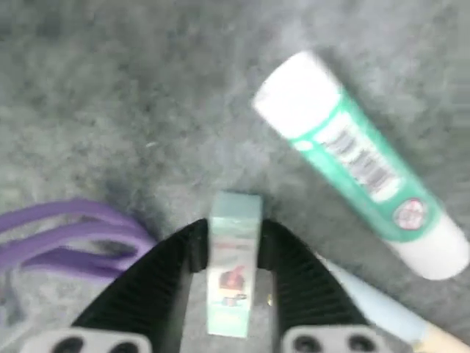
Input: Please work out how wide the small pale-green eraser near <233, 293> is.
Output: Looks like 1.8 centimeters.
Input: What depth would a depth sensor at the camera report for the glue stick near <360, 166>?
Output: Looks like 11.0 centimeters.
